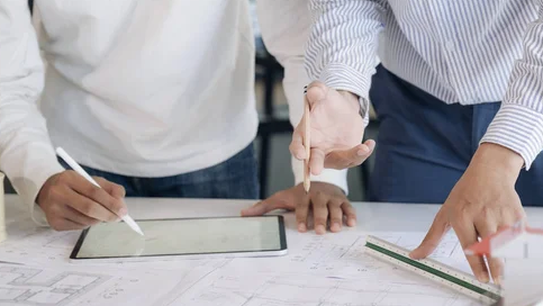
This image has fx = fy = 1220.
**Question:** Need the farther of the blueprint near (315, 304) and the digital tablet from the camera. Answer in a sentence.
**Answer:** The more distant is the digital tablet.

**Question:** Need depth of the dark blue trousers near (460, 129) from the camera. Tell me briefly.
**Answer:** Depth: 1.84 metres.

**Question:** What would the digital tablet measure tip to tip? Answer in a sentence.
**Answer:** My estimate is 0.28 metres.

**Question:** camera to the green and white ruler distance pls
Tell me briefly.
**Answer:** 1.46 metres.

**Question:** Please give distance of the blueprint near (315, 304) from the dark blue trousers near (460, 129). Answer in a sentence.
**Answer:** They're about 0.53 metres apart.

